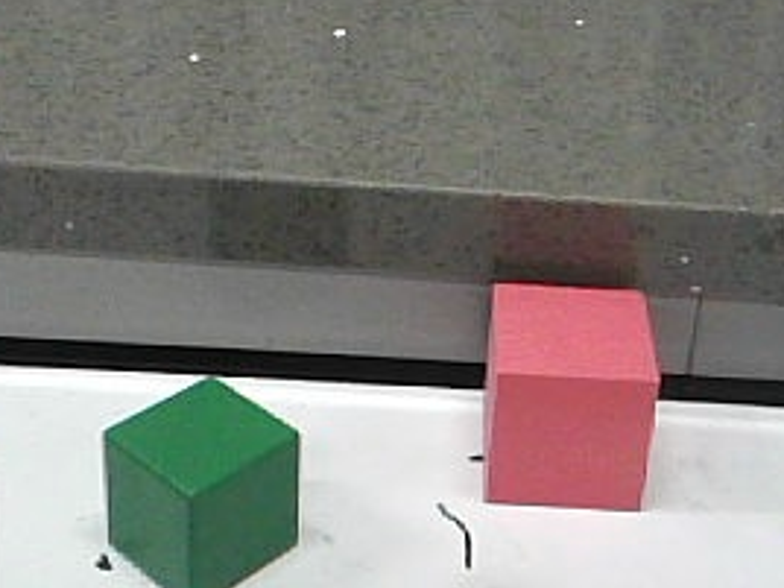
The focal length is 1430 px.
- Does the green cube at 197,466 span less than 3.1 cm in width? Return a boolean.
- false
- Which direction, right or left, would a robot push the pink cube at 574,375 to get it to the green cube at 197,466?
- left
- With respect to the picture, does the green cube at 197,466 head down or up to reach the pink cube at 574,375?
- up
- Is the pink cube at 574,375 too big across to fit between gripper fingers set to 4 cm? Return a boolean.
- true
